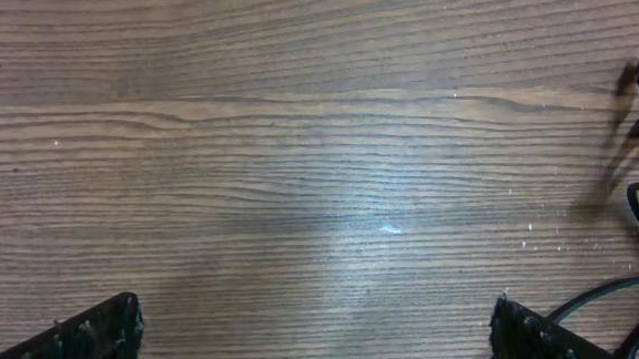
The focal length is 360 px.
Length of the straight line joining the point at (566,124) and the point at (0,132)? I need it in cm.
Looks like 33.0 cm.

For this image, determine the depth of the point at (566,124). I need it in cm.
21.4 cm.

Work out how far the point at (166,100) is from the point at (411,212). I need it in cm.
That's roughly 15.5 cm.

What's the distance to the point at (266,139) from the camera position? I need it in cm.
I'd estimate 20.8 cm.

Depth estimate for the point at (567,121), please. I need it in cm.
It's roughly 21.5 cm from the lens.

